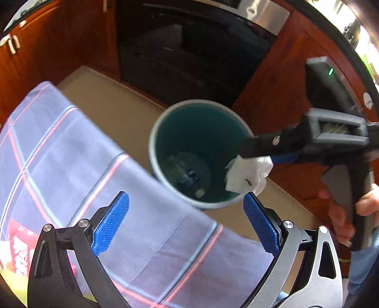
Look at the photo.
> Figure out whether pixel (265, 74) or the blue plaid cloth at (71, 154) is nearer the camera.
The blue plaid cloth at (71, 154)
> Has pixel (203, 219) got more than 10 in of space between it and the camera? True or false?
False
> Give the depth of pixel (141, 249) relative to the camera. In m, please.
0.161 m
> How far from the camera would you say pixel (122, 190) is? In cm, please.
18.6 cm
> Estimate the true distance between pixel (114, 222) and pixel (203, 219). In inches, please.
5.6 in
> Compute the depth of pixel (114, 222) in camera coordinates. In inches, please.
3.2 in
